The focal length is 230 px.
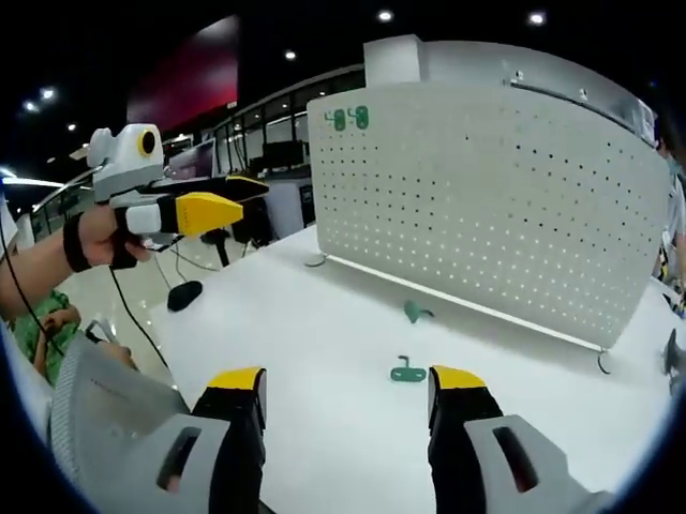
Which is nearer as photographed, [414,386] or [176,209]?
[176,209]

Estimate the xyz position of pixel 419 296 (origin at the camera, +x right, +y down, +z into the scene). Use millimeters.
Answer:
(136, 59, 405)

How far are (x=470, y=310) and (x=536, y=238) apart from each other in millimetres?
174

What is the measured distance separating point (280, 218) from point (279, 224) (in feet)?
0.254

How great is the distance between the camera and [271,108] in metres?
3.964

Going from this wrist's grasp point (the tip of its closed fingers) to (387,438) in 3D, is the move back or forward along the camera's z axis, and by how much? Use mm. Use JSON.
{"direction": "forward", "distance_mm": 60}

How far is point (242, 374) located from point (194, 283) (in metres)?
0.458

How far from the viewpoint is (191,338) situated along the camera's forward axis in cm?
31.5

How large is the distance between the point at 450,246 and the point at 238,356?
0.377m

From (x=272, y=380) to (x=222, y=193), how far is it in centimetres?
23.6

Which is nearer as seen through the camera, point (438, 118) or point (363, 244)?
point (438, 118)

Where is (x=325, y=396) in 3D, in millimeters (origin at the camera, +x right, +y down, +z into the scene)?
(-26, 160, 240)

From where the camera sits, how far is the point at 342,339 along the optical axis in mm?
323

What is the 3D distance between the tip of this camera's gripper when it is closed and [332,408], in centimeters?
15.2

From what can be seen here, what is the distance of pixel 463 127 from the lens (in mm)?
249

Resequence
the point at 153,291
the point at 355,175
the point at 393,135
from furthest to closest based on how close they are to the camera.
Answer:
the point at 153,291 > the point at 355,175 > the point at 393,135

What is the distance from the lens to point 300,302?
0.406 m

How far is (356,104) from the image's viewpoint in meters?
0.329

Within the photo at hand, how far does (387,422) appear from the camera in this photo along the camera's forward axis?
20.5cm

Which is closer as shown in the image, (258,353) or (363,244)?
(258,353)

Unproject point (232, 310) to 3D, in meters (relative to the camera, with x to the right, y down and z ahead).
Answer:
(-0.219, 0.087, 0.388)

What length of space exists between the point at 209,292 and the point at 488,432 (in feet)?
1.732

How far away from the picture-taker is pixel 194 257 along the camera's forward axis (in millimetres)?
2412

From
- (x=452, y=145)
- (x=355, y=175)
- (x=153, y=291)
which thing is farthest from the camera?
(x=153, y=291)

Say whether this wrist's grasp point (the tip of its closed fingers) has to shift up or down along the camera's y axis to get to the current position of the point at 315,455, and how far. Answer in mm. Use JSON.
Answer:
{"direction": "down", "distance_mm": 144}

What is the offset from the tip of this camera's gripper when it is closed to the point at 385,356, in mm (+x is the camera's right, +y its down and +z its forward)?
(42, 71, 165)

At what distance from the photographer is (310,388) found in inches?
9.91
